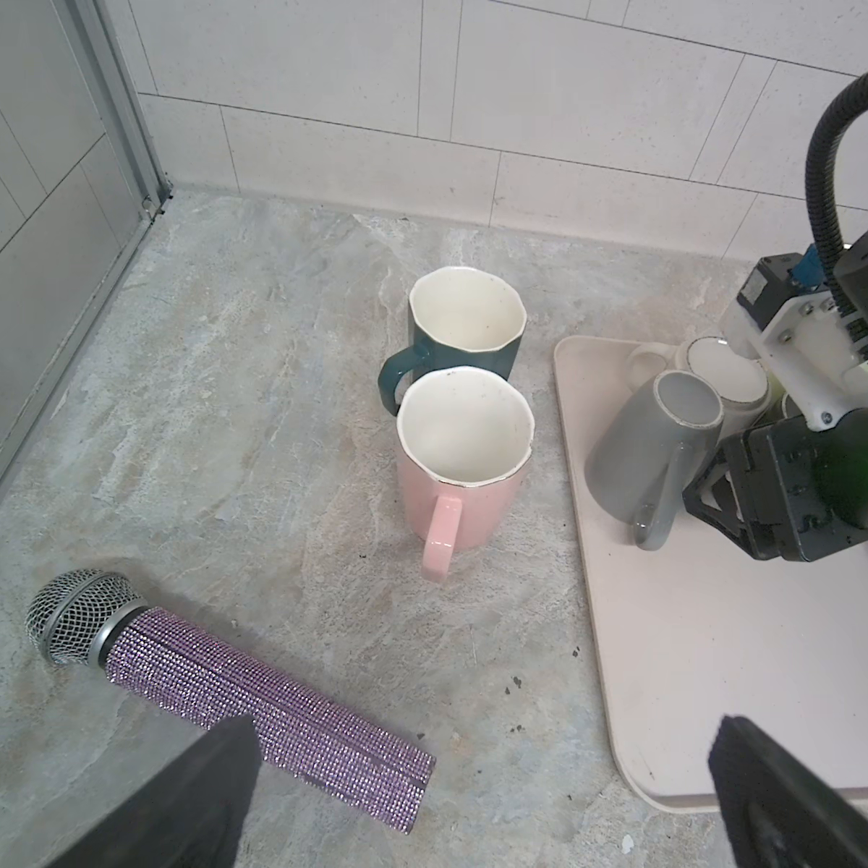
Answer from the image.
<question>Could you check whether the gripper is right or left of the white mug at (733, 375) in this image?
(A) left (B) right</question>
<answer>A</answer>
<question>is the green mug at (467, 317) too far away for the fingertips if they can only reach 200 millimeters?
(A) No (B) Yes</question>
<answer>B</answer>
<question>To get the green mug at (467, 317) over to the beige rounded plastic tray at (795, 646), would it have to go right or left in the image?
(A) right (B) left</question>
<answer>A</answer>
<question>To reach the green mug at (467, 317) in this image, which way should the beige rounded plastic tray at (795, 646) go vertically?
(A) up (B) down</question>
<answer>A</answer>
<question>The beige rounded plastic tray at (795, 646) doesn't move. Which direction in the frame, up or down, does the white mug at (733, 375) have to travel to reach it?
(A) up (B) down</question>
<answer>B</answer>
